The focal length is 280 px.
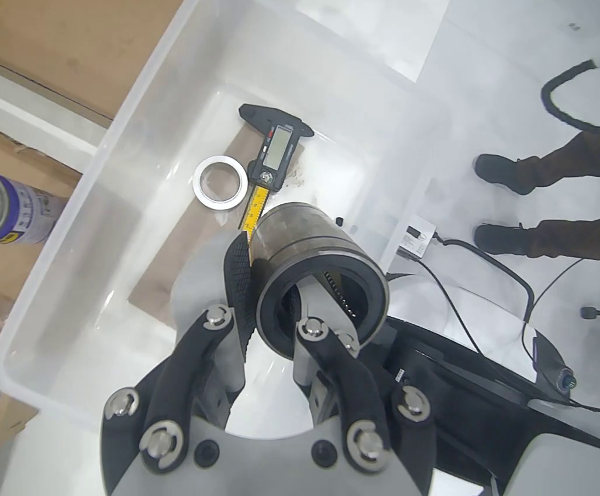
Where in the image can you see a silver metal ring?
(220, 181)

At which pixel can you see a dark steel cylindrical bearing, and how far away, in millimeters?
(316,252), 110 millimeters

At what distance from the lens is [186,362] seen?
0.245ft

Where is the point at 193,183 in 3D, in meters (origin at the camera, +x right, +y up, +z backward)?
(-0.093, 0.057, -0.239)

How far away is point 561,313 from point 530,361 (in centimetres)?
67.6

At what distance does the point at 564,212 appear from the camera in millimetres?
1239

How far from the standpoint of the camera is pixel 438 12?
323 millimetres

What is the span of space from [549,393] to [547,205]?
82.5 cm

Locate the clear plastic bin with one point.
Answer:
(72, 208)

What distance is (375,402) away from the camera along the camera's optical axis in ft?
0.230

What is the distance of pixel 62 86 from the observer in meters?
0.227

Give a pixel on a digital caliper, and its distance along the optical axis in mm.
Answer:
(274, 147), 256 mm

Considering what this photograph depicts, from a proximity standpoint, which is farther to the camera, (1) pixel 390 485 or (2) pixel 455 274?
(2) pixel 455 274

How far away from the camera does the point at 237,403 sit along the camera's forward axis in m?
0.255

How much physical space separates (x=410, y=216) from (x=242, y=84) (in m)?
0.202

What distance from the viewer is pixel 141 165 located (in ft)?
0.646

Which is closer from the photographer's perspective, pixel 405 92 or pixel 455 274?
pixel 405 92

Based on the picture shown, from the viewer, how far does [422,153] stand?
218 mm

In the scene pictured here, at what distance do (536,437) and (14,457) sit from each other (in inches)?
23.37

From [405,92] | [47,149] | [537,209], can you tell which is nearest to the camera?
[405,92]

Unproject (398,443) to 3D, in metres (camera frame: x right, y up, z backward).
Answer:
(0.024, -0.046, -0.067)
